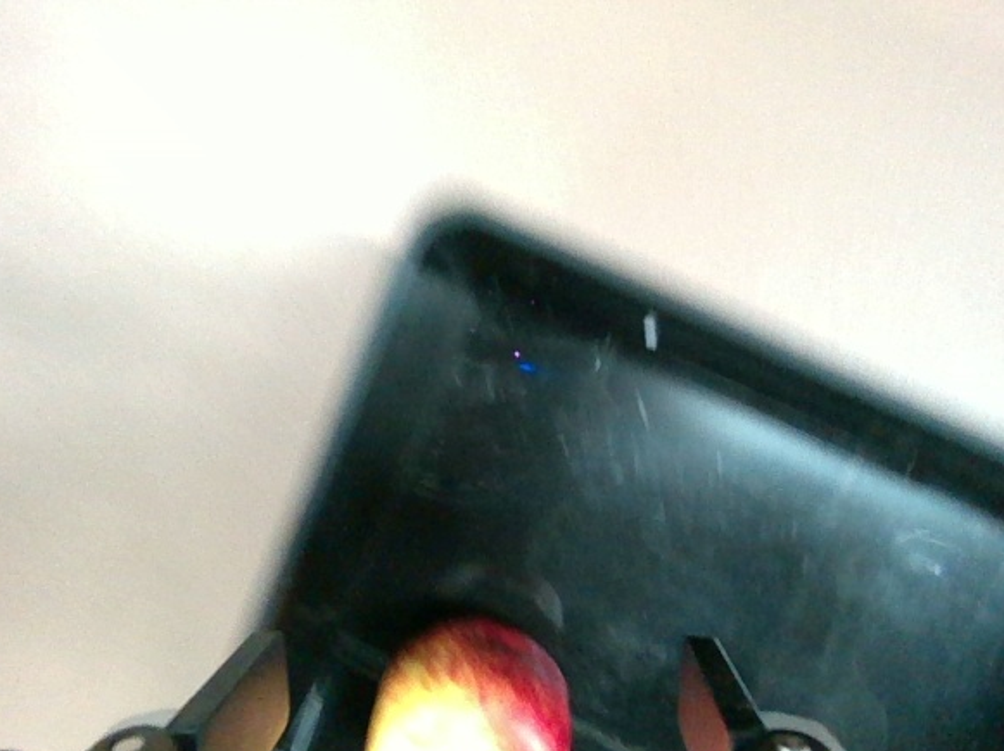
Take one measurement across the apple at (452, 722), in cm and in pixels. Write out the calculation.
Real size ≈ 6.4 cm
Edges: (370, 722), (571, 722)
Size in pixels = 571 - 370 = 201 px
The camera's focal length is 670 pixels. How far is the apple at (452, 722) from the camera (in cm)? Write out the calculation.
Distance = focal length * real size / size in pixels = 670 * 6.4 / 201 = 21.3 cm
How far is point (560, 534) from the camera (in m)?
0.26
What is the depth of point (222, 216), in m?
0.26
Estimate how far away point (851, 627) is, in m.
0.26
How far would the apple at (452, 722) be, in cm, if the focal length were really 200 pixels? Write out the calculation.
Distance = focal length * real size / size in pixels = 200 * 6.4 / 201 = 6.4 cm
